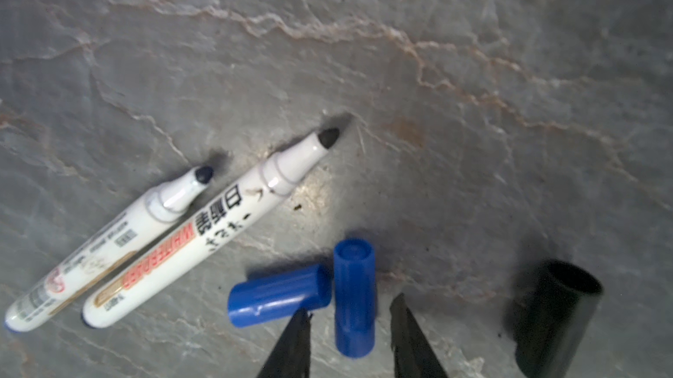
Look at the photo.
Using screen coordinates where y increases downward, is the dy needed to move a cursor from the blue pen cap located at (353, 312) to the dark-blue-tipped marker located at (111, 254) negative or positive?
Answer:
Negative.
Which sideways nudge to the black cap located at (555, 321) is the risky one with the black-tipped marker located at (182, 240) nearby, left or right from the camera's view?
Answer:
Left.
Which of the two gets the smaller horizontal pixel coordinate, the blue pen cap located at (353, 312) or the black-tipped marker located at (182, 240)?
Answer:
The black-tipped marker.
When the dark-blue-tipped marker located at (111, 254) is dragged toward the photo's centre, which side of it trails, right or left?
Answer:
Left.
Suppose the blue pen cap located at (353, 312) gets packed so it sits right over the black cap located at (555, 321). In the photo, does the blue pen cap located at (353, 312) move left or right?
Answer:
Right.
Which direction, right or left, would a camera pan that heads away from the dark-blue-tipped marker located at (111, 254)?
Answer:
Right.
